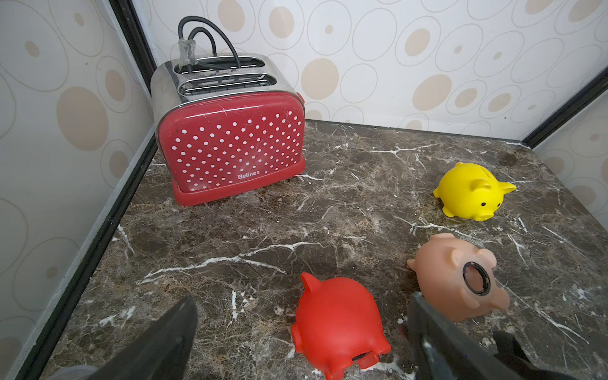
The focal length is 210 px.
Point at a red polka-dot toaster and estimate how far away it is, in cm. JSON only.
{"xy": [229, 116], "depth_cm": 31.9}
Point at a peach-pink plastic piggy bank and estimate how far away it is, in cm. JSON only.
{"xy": [452, 267], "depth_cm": 30.9}
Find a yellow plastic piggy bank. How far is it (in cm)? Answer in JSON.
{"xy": [471, 193], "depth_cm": 42.6}
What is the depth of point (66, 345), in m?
0.284
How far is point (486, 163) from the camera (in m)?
0.624
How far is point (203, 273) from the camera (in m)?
0.357
